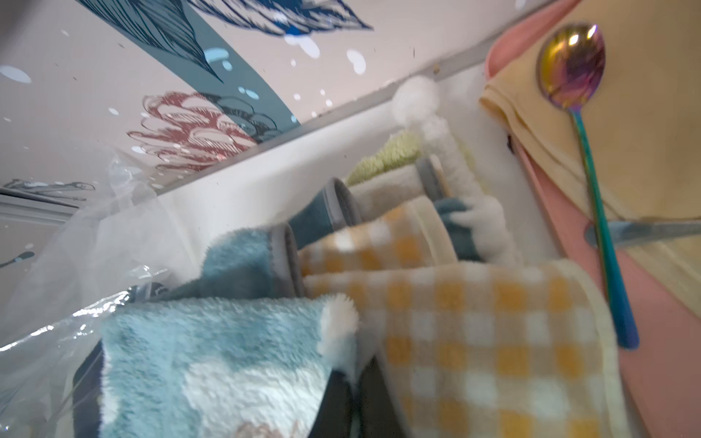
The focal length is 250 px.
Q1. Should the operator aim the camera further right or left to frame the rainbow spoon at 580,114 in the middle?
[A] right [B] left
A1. A

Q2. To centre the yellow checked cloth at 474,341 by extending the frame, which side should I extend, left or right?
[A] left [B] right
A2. B

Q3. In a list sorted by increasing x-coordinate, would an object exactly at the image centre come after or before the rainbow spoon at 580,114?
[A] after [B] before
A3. B

